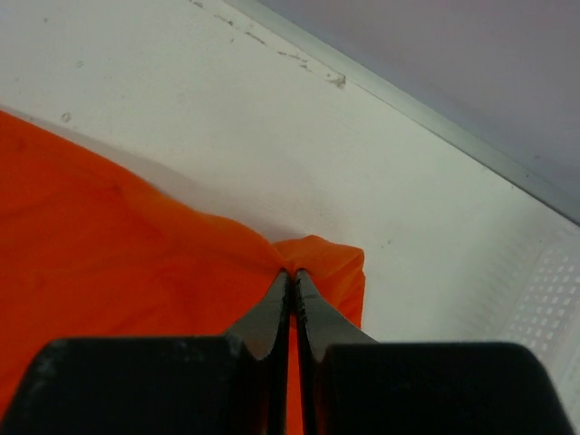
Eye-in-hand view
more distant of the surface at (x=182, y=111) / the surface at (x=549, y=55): The surface at (x=182, y=111)
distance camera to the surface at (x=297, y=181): 12.8in
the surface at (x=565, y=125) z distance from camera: 11.6in
